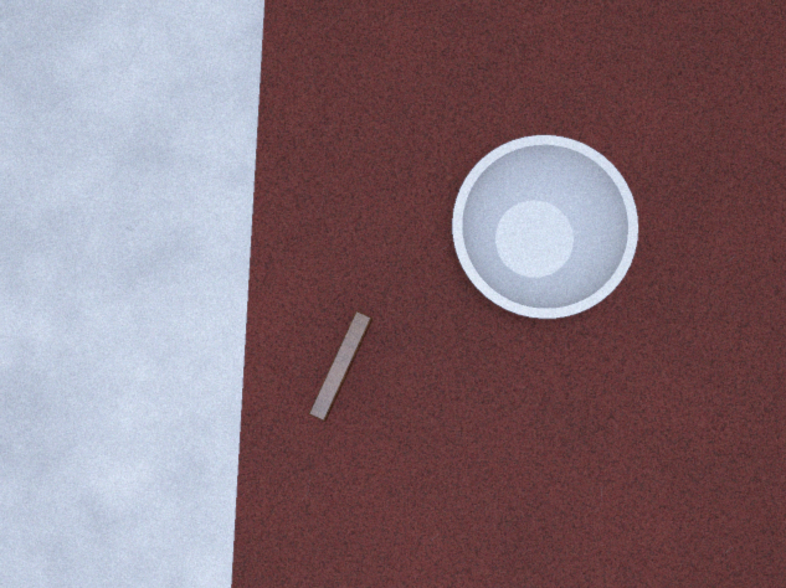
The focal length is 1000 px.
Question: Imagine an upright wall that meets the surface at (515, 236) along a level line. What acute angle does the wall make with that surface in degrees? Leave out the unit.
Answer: 90

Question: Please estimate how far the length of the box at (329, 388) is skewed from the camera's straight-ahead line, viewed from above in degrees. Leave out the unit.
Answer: 29

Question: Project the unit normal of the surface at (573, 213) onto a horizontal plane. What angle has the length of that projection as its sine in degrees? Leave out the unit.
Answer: 51

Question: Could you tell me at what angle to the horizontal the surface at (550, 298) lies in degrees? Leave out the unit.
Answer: 63

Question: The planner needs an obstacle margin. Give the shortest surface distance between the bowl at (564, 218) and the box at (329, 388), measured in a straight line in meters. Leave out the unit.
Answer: 0.06

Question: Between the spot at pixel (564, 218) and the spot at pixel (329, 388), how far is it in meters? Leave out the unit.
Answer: 0.16

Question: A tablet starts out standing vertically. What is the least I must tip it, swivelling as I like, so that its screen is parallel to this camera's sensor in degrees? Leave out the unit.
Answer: 84

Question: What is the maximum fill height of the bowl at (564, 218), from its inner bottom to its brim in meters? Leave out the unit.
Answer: 0.04

